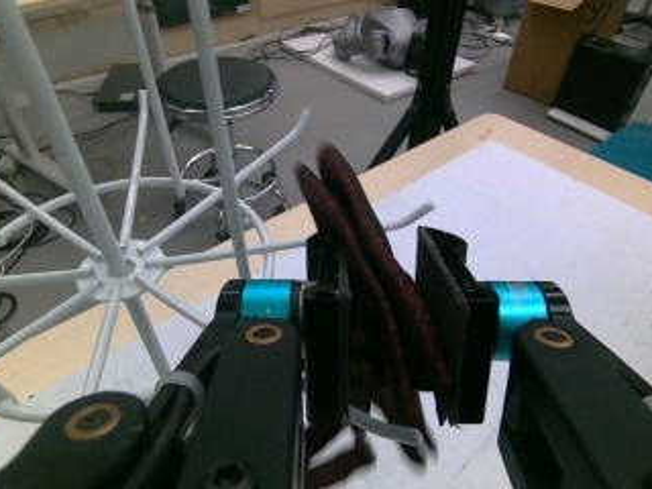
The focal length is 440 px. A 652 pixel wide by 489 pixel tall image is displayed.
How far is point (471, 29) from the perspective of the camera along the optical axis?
9.443 feet

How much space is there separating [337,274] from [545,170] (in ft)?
1.832

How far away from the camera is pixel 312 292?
0.259 feet

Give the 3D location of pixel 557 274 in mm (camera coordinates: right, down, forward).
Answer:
(228, 29, 426)

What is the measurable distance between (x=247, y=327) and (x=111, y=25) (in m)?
1.847

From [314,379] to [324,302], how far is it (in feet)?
0.049

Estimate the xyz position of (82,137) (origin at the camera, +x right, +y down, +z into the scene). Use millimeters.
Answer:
(-1011, -445, 1852)

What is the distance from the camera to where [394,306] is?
0.093m

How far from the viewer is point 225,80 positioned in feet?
3.791

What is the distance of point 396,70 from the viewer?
7.393ft

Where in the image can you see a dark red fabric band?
(367, 235)

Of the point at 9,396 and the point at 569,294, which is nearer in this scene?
the point at 9,396

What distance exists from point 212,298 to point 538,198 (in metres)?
0.386

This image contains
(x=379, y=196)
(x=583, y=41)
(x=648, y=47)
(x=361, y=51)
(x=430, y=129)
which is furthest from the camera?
(x=648, y=47)

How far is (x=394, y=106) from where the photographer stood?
2.087m

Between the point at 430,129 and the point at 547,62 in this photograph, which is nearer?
the point at 430,129

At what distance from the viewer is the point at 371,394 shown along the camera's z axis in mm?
99

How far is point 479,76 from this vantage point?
7.706 ft
